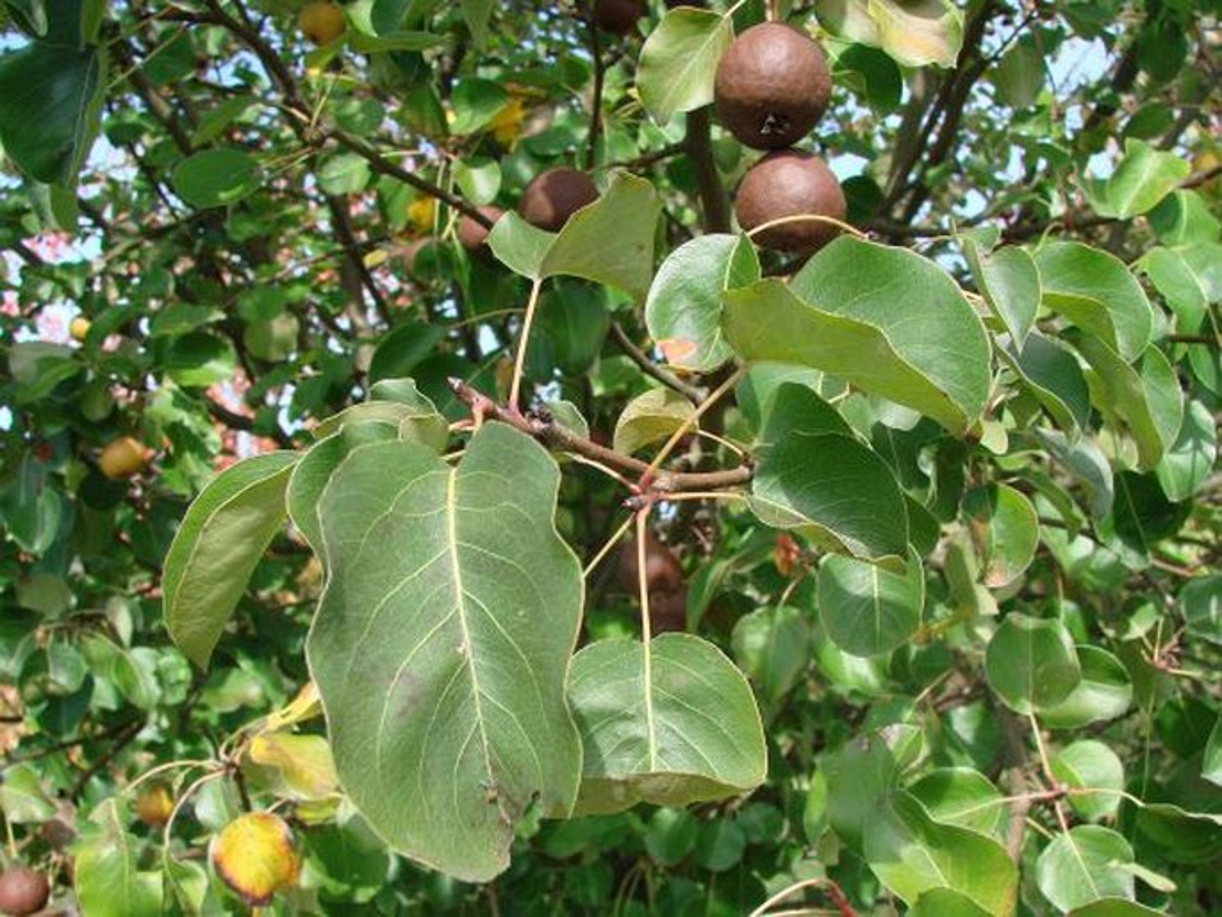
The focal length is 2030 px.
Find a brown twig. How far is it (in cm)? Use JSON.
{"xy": [596, 450], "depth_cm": 44.0}
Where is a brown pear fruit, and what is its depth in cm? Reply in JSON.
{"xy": [771, 86], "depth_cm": 53.2}
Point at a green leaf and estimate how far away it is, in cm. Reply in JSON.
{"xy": [450, 644], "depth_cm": 37.9}
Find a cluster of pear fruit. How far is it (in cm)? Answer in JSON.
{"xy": [775, 123], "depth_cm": 54.0}
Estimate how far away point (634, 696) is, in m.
0.426
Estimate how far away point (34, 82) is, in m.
0.538
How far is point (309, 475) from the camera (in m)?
0.395
